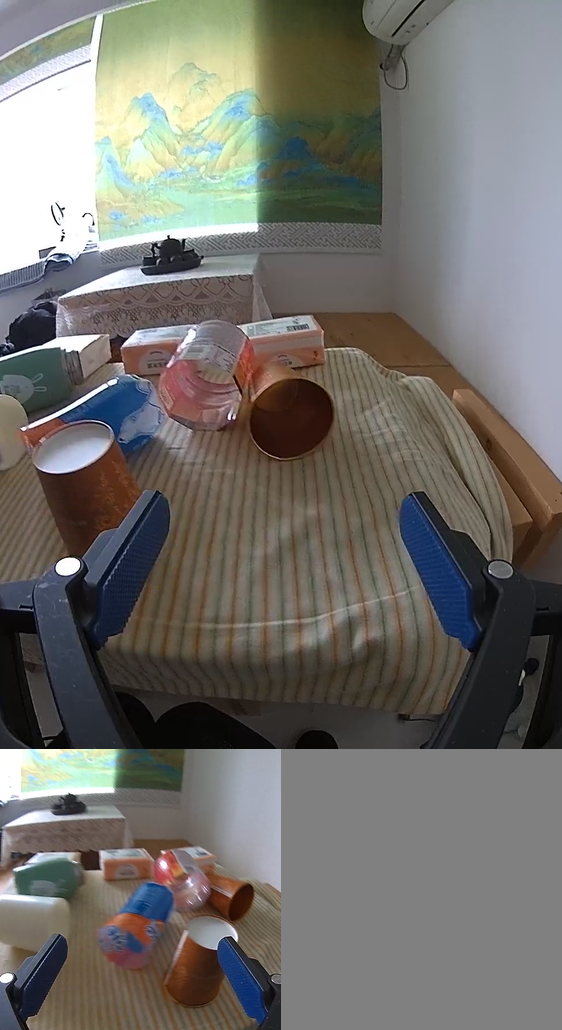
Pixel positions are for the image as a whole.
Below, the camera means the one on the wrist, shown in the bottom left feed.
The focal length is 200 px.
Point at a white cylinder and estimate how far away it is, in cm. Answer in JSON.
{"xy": [30, 920], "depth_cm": 19.8}
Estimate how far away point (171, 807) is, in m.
1.786
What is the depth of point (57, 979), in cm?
20.0
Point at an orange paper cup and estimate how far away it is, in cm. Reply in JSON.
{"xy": [195, 969], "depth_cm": 16.4}
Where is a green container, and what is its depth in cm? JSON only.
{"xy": [48, 879], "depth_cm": 29.8}
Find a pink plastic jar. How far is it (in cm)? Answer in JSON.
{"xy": [182, 881], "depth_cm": 31.7}
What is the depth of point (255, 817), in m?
1.006
